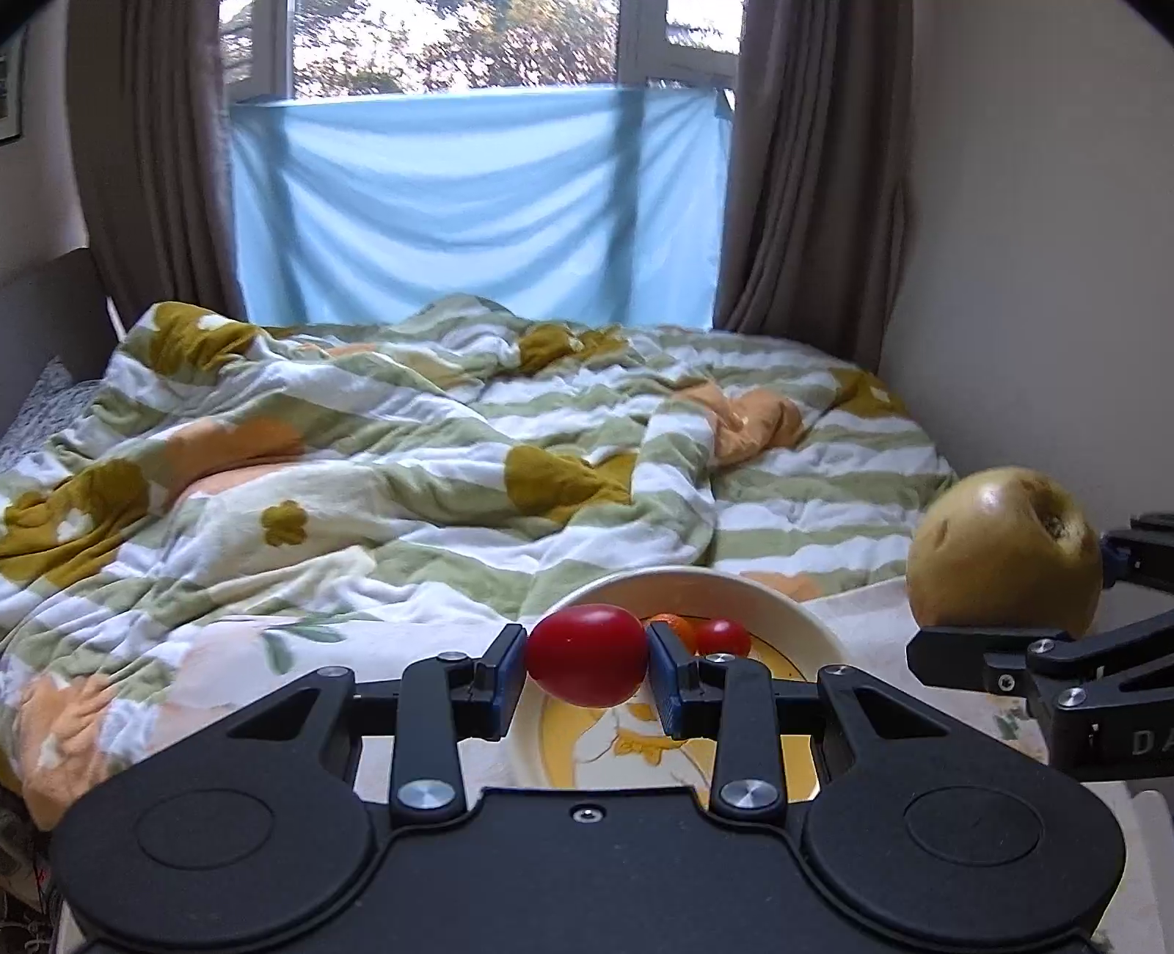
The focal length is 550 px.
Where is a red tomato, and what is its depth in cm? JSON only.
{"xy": [588, 654], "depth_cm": 12.8}
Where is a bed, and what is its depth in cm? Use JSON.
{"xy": [367, 456], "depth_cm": 73.0}
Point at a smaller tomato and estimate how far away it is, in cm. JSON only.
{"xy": [723, 637], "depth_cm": 29.7}
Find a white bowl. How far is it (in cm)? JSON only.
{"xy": [793, 610], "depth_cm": 30.8}
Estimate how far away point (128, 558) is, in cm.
58.9
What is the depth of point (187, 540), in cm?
57.8
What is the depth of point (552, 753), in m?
0.261
